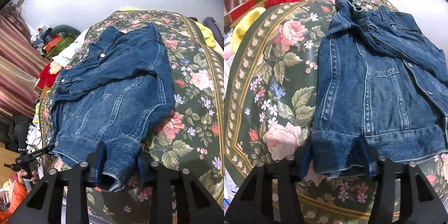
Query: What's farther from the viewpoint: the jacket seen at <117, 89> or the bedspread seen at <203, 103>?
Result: the jacket
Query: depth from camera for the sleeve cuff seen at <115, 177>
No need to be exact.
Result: 78 mm
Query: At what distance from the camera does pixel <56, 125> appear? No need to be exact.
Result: 394 mm
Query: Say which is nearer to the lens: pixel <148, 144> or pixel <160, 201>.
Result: pixel <160, 201>
